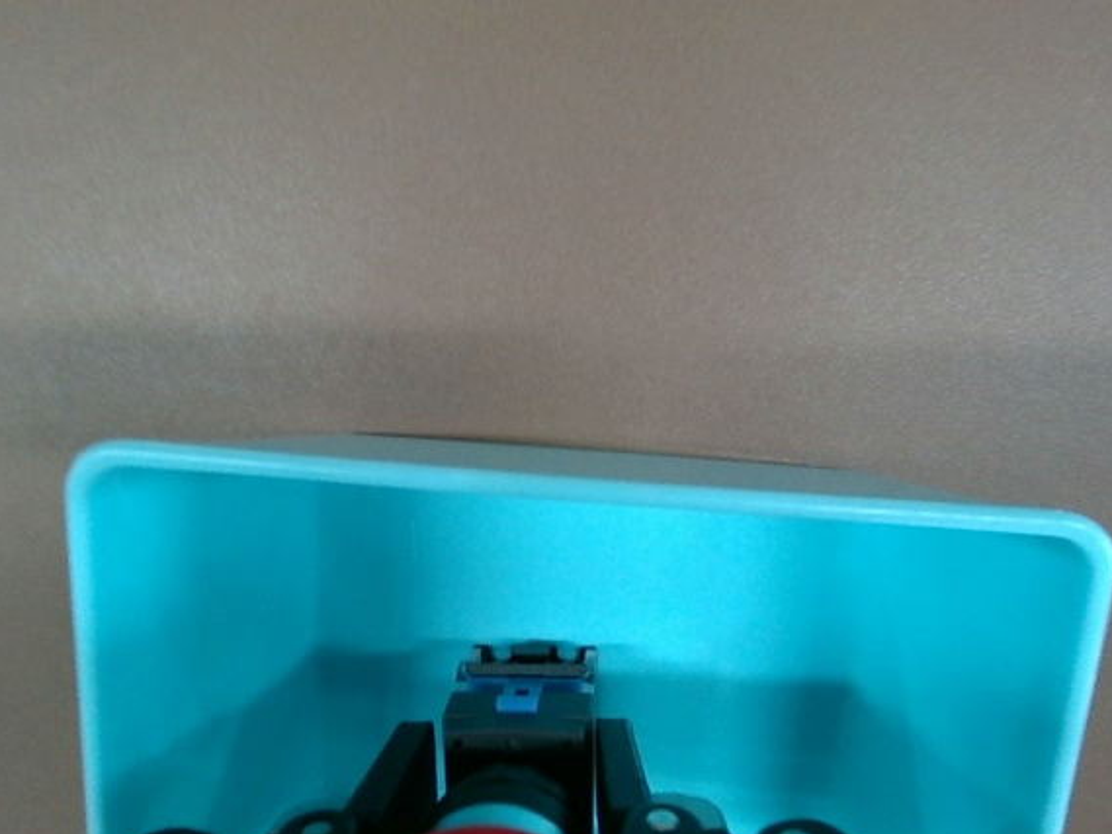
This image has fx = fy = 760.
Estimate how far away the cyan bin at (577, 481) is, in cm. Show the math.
Real size: about 15.3 cm
Edges: (78, 631), (1084, 717)
Size in the image = sqrt((1084 - 78)^2 + (717 - 631)^2) = 1010 px
Distance = focal length * real size / size in the image = 760 * 15.3 / 1010 = 11.5 cm
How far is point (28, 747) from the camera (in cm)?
19.6
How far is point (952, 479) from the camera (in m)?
0.169
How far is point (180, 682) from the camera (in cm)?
13.5
